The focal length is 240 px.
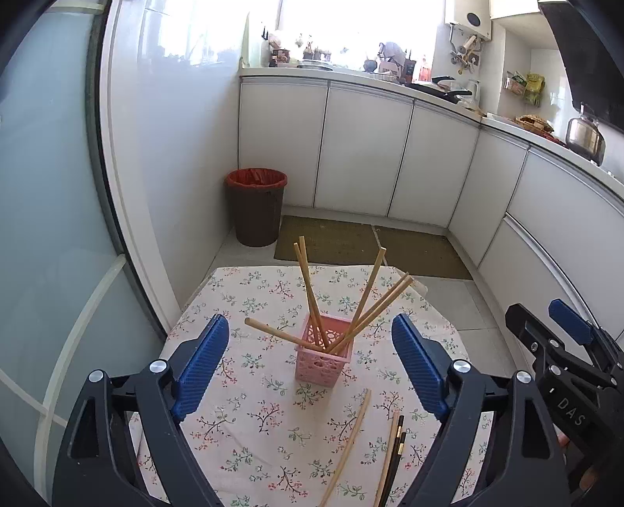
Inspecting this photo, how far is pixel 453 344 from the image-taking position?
43.4 cm

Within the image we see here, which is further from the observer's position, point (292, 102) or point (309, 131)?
point (309, 131)

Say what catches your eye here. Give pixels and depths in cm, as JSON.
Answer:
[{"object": "floral tablecloth", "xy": [249, 414], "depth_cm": 30.1}, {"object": "red liner", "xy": [258, 177], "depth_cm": 107.7}, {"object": "pink perforated holder", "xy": [324, 361], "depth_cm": 31.5}]

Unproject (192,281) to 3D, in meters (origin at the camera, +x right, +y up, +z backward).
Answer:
(-0.427, -0.098, -0.788)

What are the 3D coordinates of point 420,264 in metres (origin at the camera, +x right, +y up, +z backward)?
(0.532, -0.052, -1.101)

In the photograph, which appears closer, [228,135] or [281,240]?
[228,135]

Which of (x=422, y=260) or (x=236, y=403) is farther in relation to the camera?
(x=422, y=260)

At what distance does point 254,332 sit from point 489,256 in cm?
103.9

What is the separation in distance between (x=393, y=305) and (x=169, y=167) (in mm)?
663

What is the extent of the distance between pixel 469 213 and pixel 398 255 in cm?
46.2

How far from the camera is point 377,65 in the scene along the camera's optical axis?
1.208 m

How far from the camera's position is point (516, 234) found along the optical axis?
71.3 cm

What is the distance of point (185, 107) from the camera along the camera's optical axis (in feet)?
1.721

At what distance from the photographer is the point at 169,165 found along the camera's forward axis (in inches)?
21.01

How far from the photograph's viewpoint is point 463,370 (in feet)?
0.233

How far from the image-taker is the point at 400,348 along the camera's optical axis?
10.6cm

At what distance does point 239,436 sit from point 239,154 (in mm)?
1140

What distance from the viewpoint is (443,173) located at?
1.083 metres
